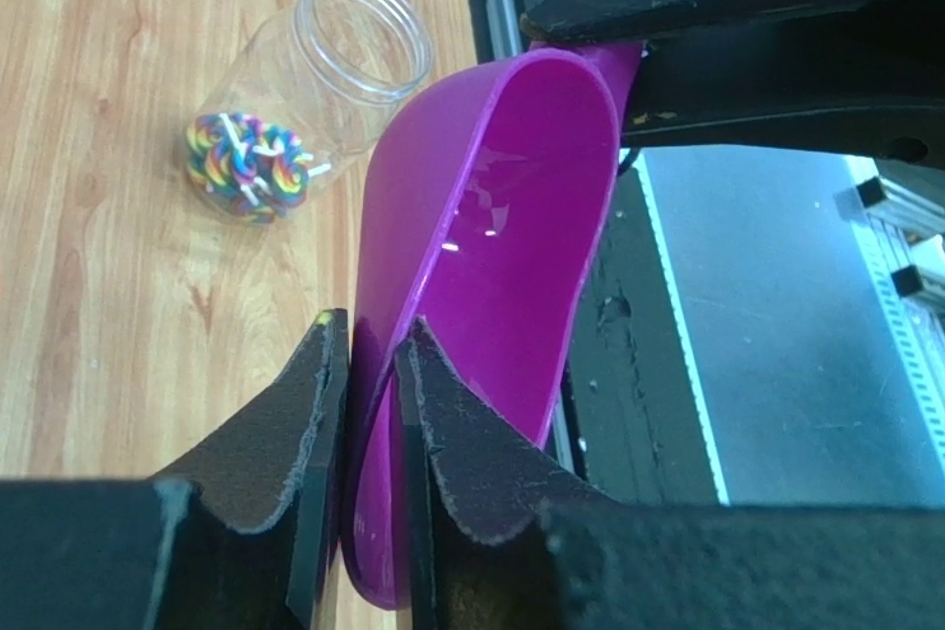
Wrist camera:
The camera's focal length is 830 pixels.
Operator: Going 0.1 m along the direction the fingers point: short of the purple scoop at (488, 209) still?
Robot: No
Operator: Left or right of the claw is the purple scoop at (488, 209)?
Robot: Right
